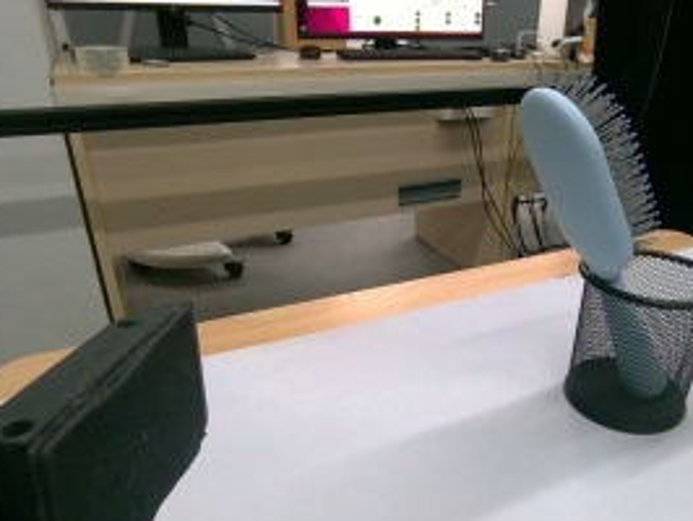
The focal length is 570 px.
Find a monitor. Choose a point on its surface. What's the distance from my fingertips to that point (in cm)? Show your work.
Where the fingertips would meet: pixel (458, 323), depth ≈ 11.4 cm
Monitor: pixel (379, 6), depth ≈ 170.1 cm
Forward = object depth − fingertip depth = 170.1 − 11.4 = 158.7 cm
Right of the fingertips ≈ -10.5 cm
Down from the fingertips ≈ -85.3 cm
Total distance = √(forward² + right² + down²) = √(158.7² + (-10.5)² + (-85.3)²) = 180.5 cm
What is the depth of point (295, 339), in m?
0.467
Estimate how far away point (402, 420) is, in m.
0.378
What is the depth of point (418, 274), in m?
2.020
